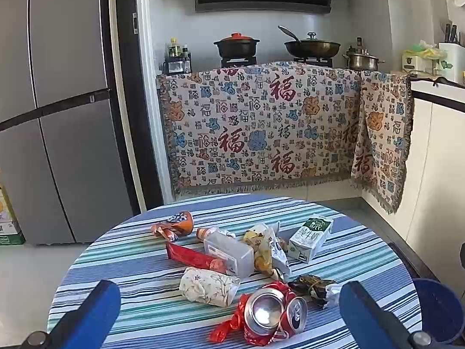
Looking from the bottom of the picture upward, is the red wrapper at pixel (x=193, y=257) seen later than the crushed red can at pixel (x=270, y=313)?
yes
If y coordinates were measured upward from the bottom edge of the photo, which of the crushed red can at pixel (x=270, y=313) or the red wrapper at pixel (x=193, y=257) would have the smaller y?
the crushed red can
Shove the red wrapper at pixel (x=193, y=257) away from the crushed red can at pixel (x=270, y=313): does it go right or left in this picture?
left
